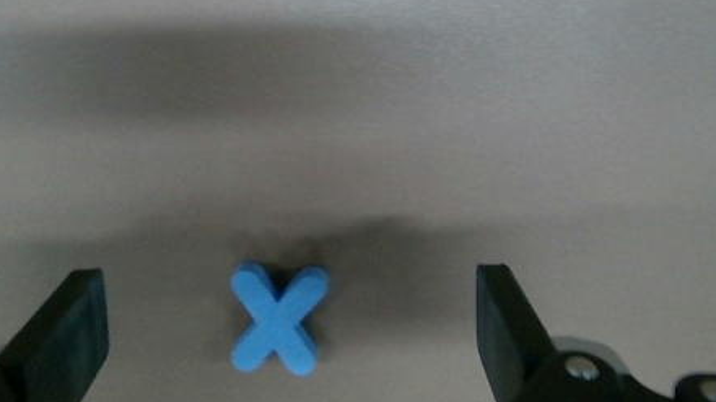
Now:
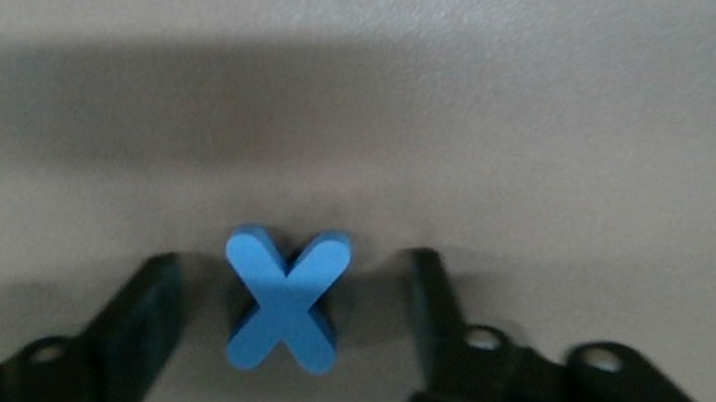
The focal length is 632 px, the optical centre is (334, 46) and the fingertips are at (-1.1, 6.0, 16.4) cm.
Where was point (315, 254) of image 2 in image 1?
[300, 285]
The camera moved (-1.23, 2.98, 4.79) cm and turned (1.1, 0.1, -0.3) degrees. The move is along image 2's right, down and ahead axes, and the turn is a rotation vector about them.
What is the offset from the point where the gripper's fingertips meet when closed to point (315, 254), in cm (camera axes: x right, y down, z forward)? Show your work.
Same point in image 1: (300, 285)
Lens distortion: small
With the camera's turn undone = (300, 285) rotated by (-1.1, -0.1, 0.3) degrees = (297, 299)
Parallax in y = 299 − 254 = 45 px
Pixels from centre = 299 − 46 = 253 px
Depth = (focal length × move down − pixels from centre × move ahead) / parallax = (632 × 2.98 − 253 × 4.79) / 45 = (1883.36 − 1211.87) / 45 = 671.49 / 45 = 14.9 cm
Right of the camera = (x − centre x) × depth / focal length = (315 − 334) × 14.9 / 632 = -0.4 cm
Down from the camera = (y − centre y) × depth / focal length = (254 − 46) × 14.9 / 632 = 4.9 cm
Offset = (right, down, depth) − fingertips = (-0.4, 4.9, 14.9) − (-1.1, 6.0, 16.4) = (0.7, -1.1, -1.5) cm
Between the fingers? maybe
